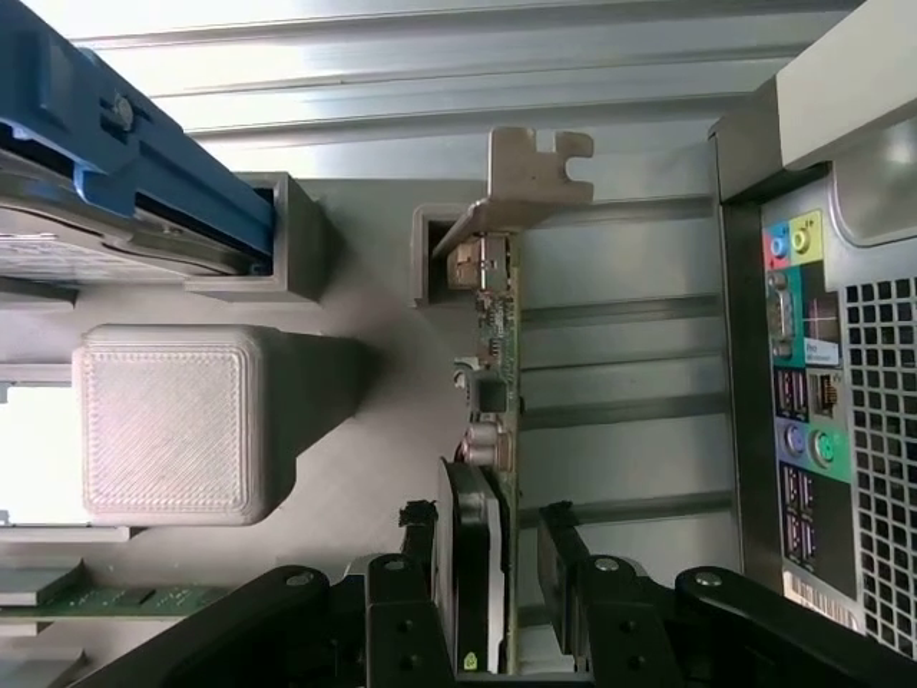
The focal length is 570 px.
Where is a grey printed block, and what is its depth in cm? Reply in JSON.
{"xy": [174, 423], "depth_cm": 7.7}
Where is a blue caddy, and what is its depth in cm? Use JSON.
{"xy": [128, 158], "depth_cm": 9.6}
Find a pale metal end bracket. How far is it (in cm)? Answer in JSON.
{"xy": [535, 178], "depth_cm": 9.8}
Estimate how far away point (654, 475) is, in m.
0.23
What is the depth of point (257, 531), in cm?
21.7
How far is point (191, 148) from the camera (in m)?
0.12
